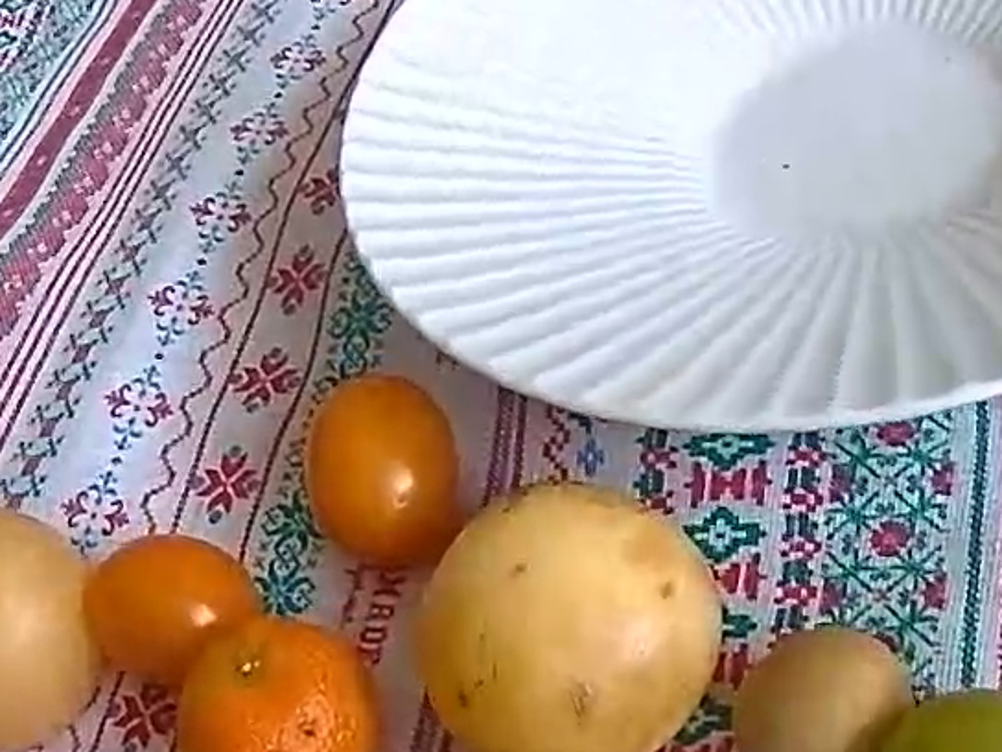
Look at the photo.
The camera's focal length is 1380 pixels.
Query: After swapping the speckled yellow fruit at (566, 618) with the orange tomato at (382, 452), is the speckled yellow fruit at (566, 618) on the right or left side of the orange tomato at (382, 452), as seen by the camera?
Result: left
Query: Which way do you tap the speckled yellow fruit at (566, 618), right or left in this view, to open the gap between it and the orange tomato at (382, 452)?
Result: right
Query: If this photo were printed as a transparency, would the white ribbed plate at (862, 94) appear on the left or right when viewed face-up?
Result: right
